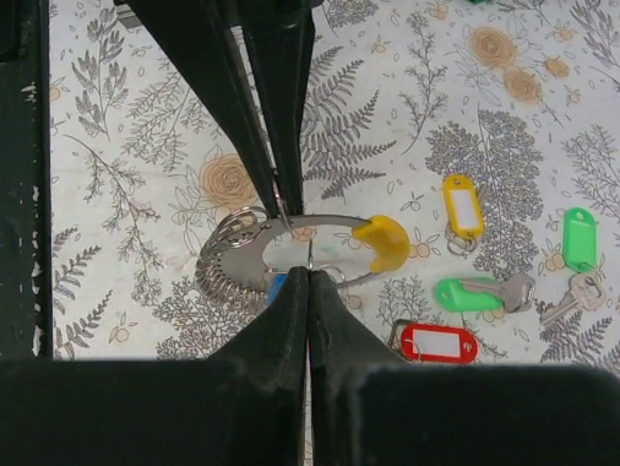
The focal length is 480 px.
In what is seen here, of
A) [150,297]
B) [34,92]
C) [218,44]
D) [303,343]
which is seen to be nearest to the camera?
[303,343]

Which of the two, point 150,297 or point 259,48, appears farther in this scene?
point 150,297

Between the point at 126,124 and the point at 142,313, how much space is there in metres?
0.129

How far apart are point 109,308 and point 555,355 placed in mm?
276

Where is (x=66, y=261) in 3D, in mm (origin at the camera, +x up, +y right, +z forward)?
(-17, -146, 288)

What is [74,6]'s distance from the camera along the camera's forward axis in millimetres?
347

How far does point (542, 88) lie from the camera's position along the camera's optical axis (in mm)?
370

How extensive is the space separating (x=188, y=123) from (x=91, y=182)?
0.242 feet

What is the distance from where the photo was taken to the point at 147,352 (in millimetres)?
277

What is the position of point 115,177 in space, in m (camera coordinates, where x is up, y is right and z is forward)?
(0.036, -0.125, 0.308)

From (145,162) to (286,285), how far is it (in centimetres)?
22.1

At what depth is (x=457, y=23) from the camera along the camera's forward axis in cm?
38.1

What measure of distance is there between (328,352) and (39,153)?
294 millimetres

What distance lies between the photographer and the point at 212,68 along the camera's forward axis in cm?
13.4

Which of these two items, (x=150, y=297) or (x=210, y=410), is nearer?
(x=210, y=410)

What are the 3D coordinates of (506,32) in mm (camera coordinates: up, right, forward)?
(163, 160, 384)

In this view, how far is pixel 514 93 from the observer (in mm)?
365

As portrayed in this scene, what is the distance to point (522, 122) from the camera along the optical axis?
357 mm

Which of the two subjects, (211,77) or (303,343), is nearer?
(303,343)

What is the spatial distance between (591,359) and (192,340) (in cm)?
24.9

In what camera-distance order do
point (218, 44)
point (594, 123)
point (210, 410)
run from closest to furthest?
point (210, 410), point (218, 44), point (594, 123)

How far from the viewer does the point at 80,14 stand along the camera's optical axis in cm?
34.6

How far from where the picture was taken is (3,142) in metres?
0.306
